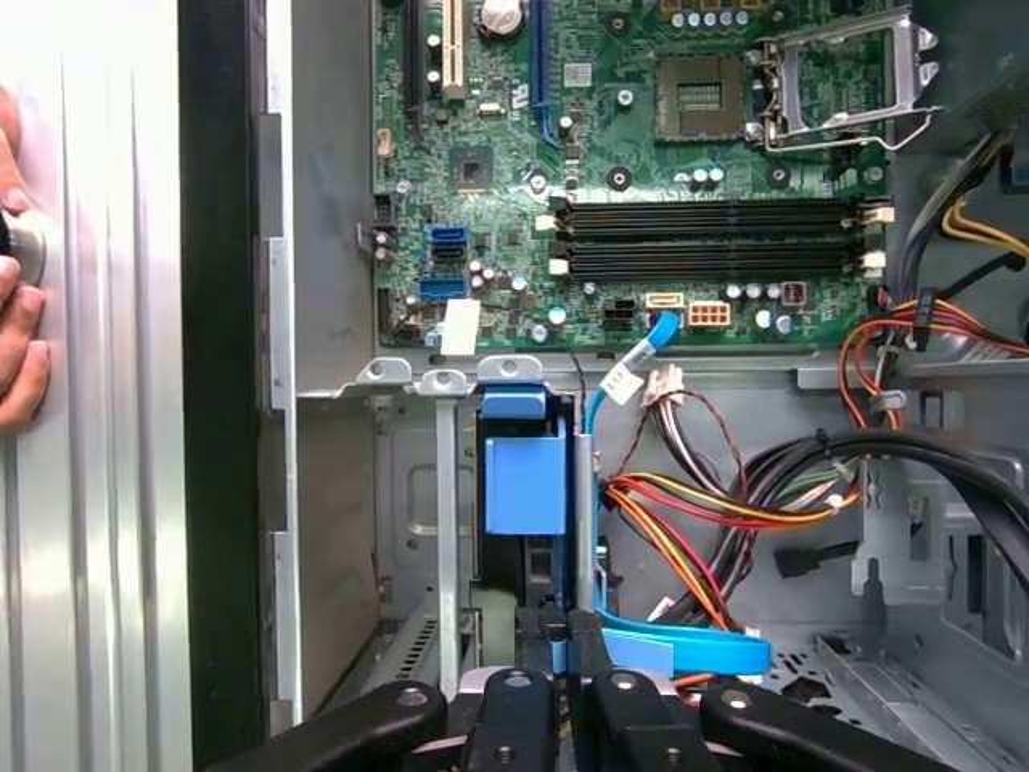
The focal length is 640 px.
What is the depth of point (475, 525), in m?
0.18
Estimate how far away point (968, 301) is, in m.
0.30
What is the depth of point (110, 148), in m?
0.34
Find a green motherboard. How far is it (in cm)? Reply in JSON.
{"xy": [576, 180], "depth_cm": 30.6}
